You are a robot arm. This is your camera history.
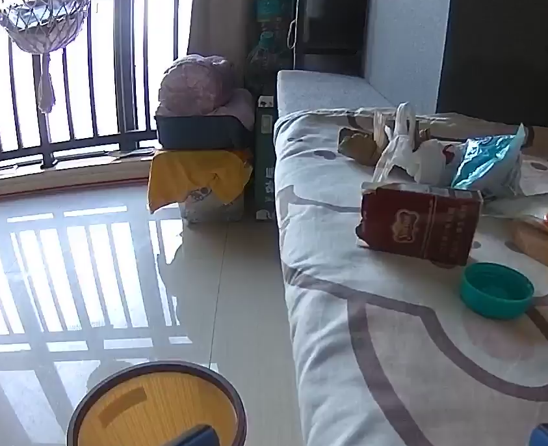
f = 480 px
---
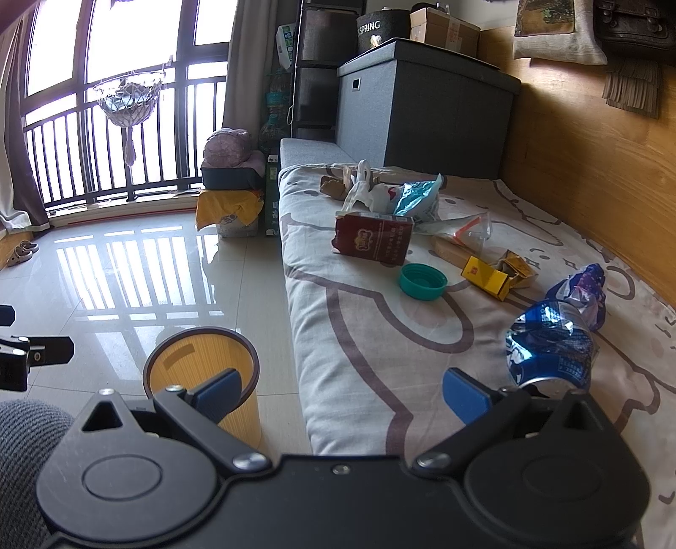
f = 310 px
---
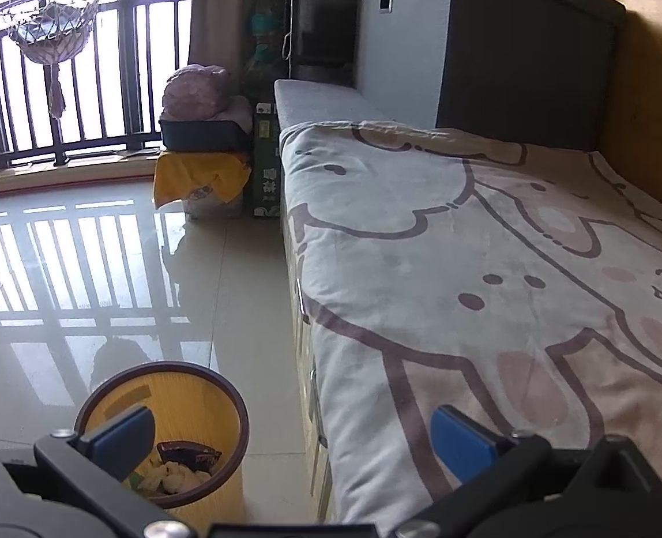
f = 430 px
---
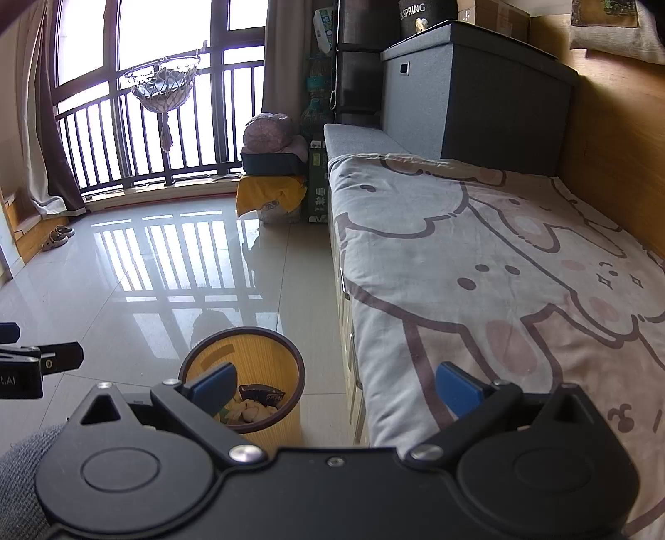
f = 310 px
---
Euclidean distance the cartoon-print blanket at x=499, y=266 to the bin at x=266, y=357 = 0.510 m
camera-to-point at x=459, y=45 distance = 0.449 m
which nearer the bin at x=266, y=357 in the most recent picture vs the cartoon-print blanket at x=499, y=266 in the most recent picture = the cartoon-print blanket
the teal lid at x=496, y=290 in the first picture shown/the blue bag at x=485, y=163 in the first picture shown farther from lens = the blue bag
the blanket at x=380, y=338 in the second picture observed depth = 0.254 m
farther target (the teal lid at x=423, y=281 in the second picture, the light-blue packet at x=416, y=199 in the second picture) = the light-blue packet
